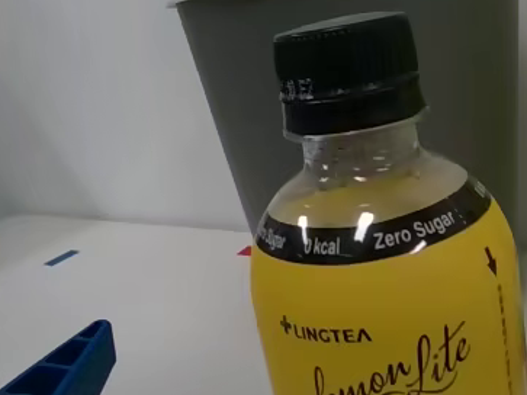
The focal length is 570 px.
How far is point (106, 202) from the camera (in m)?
0.725
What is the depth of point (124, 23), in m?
0.589
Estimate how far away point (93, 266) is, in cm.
59.5
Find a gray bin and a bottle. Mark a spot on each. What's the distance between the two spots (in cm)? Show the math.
Gray bin: at (469, 63), depth ≈ 27.9 cm
Bottle: at (401, 384), depth ≈ 11.1 cm
Gap across the image ≈ 10.8 cm
Depth gap = 27.9 - 11.1 = 16.8 cm
Total distance = √(gap across the image² + depth gap²) = √(10.8² + 16.8²) = 20.0 cm
